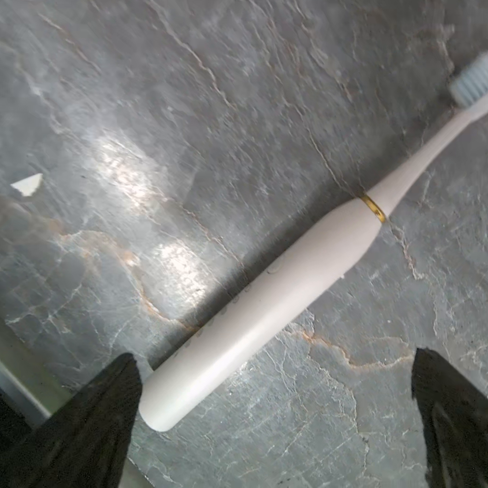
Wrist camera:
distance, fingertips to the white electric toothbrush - 51 mm
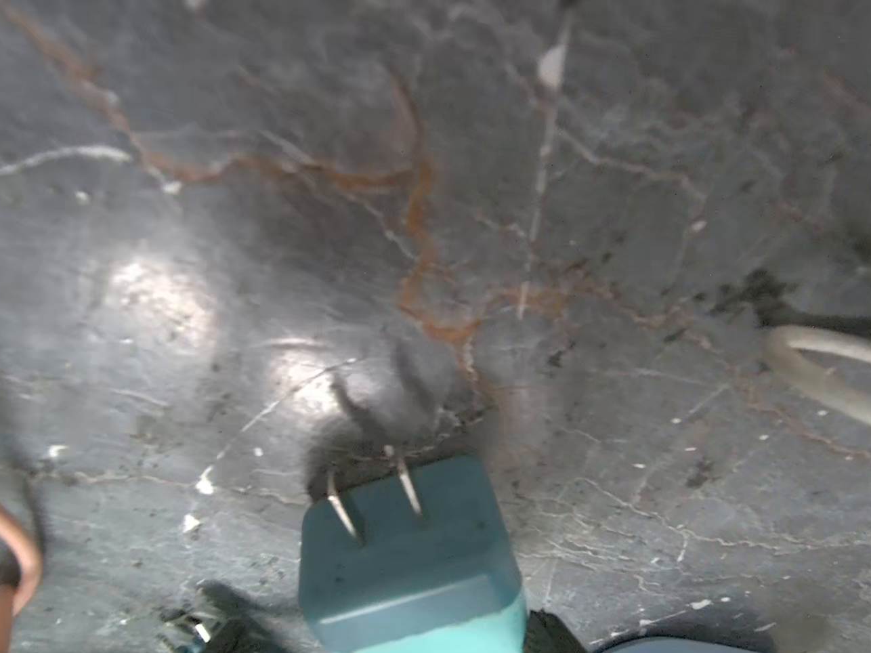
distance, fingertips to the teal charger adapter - 22 mm
